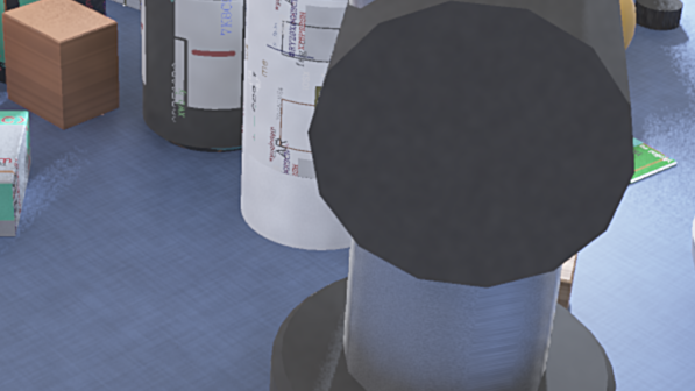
1. Tell me: the block at pixel <62, 61> or the cap at pixel <658, 11>, which is nearer the camera? Answer in JSON.
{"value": "block"}
2. distance camera the jar at pixel <196, 26>
(in mm) Answer in JSON.
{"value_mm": 724}
3. Looking at this photo, what's the depth of the surface at <558, 331>? (in mm) Answer in JSON.
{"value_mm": 589}
4. From the camera's point of view, is the surface at <470, 76> or the surface at <222, 154> farther away? Answer in JSON.
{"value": "surface at <222, 154>"}
5. What distance is there between the surface at <470, 76> and the cap at pixel <658, 11>? (in mm) Answer in JSON.
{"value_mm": 523}
6. Give me the depth of the surface at <257, 340>. (in mm) Answer in JSON.
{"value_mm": 629}
7. At what distance from the camera does the surface at <277, 122> appear? (in mm) Answer in JSON.
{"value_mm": 664}
8. If you stretched a string from the block at pixel <62, 61> straight to the jar at pixel <196, 26>, how long would it be? (in mm) Answer in JSON.
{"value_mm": 83}
